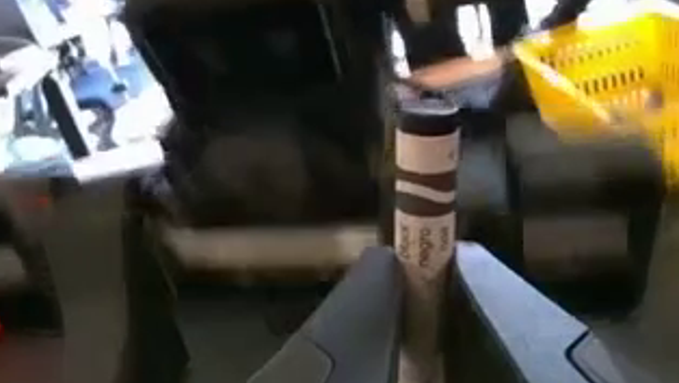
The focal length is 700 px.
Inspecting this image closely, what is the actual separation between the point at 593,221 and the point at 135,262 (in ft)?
0.346

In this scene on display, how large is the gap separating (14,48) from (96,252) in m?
2.118

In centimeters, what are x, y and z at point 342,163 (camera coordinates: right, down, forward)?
(0.1, -0.7, 16.0)

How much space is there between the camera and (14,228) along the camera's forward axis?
18.0cm

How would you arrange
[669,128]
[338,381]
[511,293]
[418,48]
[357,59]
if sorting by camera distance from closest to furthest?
[338,381] < [511,293] < [357,59] < [669,128] < [418,48]

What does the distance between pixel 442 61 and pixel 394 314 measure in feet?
2.698

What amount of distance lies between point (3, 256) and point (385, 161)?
0.345ft

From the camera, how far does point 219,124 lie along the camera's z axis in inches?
6.30

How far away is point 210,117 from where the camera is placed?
160 mm

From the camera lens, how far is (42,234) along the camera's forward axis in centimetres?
17.8

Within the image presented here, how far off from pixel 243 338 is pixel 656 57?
1.159 ft

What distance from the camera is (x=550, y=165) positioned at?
0.157 m

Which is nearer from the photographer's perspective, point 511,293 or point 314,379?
point 314,379

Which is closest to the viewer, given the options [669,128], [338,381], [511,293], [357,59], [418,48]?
[338,381]

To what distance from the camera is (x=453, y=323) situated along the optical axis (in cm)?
7.9

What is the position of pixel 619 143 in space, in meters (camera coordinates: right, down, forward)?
(0.061, -0.011, 0.154)

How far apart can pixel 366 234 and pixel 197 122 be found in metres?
0.047

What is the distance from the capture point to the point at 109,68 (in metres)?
2.382

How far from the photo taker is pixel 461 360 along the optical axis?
76mm

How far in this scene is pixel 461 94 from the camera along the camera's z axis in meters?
0.549

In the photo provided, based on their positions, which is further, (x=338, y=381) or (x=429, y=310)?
(x=429, y=310)

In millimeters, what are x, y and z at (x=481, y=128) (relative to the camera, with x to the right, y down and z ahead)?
(107, -48, 531)

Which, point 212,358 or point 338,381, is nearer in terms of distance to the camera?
point 338,381
